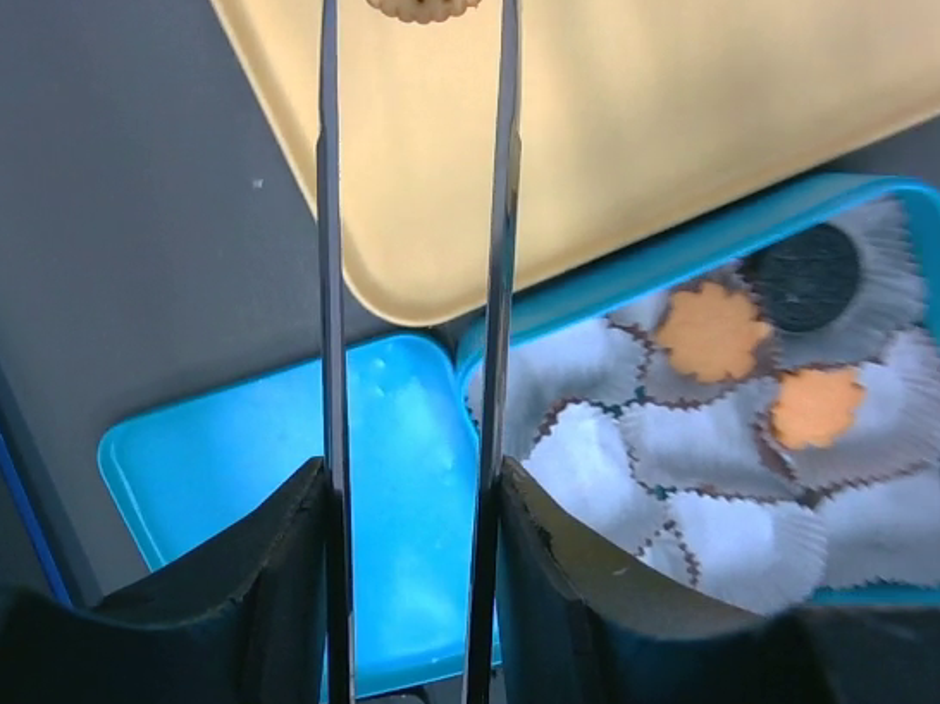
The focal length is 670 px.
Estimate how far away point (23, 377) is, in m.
0.336
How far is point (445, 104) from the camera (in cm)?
27.8
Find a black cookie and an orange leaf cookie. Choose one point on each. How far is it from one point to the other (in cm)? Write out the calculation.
Black cookie: pixel (803, 277), depth ≈ 27.6 cm
Orange leaf cookie: pixel (815, 410), depth ≈ 29.0 cm
Offset across the image ≈ 5.7 cm
Depth offset = 29.0 − 27.6 = 1.4 cm
Straight-line distance = √(offset across the image² + depth offset²) = √(5.7² + 1.4²) = 5.9 cm
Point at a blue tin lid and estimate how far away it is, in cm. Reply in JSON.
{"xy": [186, 467], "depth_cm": 34.4}
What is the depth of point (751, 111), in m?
0.270
